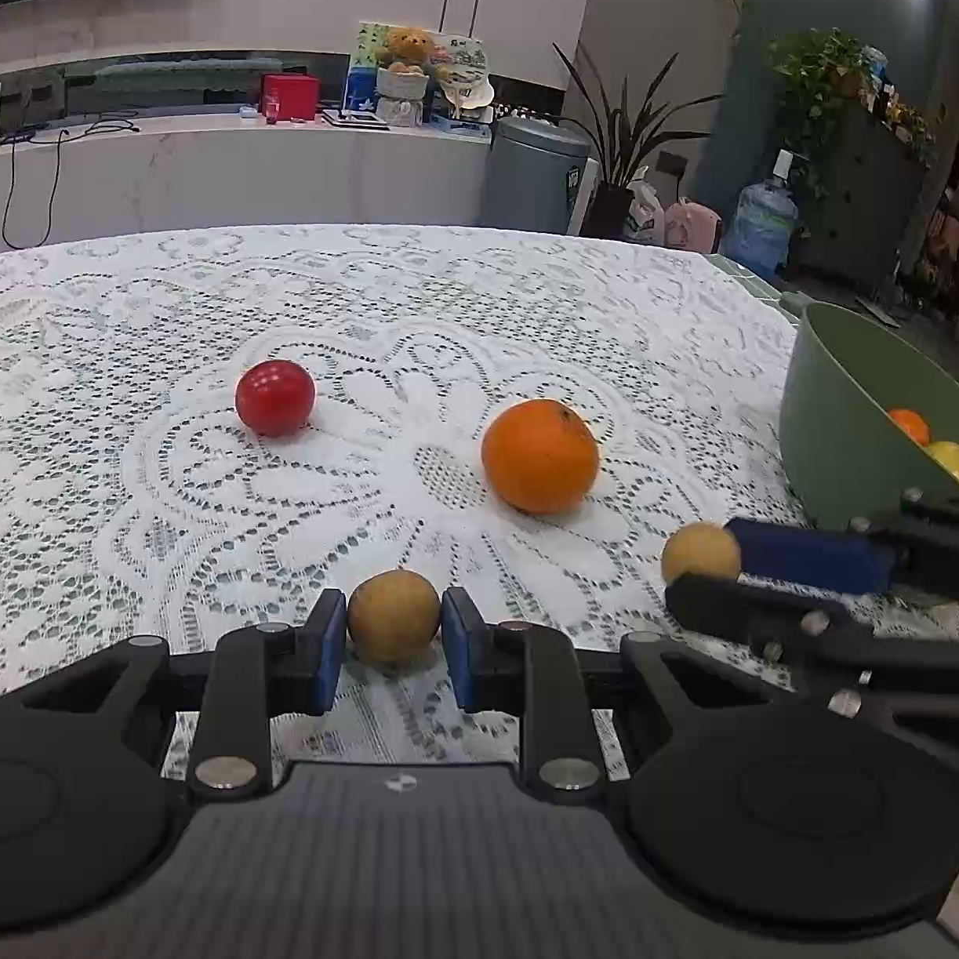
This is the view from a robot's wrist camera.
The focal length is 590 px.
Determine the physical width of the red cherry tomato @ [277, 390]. roughly 3.1 centimetres
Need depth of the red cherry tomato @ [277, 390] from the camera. Estimated at 22.1 centimetres.
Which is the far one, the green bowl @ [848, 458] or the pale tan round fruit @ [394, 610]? Farther: the green bowl
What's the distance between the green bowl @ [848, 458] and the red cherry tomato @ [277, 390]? It's about 24.4 centimetres.
